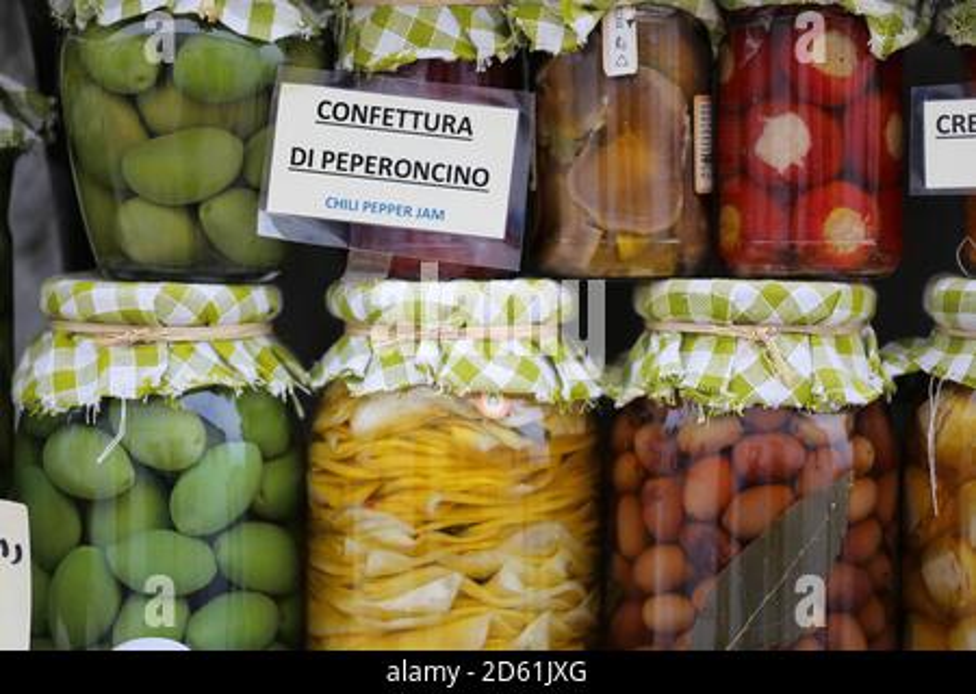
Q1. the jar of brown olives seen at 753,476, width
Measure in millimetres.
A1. 101

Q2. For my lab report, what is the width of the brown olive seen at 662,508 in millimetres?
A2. 14

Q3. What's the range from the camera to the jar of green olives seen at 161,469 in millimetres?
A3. 792

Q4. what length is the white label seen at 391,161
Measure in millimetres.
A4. 85

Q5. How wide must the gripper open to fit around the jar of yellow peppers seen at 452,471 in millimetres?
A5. 100

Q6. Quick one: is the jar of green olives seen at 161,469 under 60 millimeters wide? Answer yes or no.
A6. no

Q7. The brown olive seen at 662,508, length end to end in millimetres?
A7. 23

